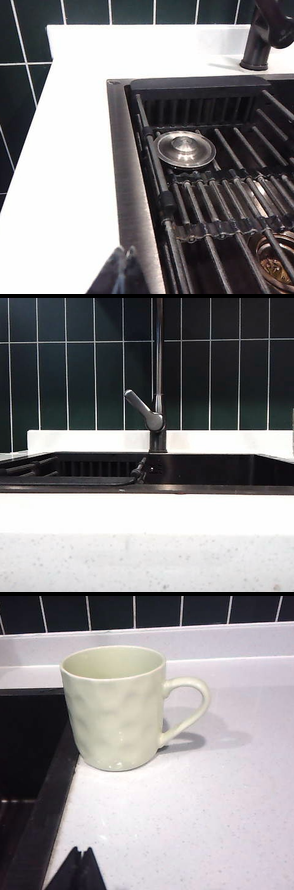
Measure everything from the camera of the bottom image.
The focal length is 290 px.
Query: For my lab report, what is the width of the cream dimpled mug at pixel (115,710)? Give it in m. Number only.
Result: 0.12
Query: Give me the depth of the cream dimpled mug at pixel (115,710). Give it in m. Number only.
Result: 0.22
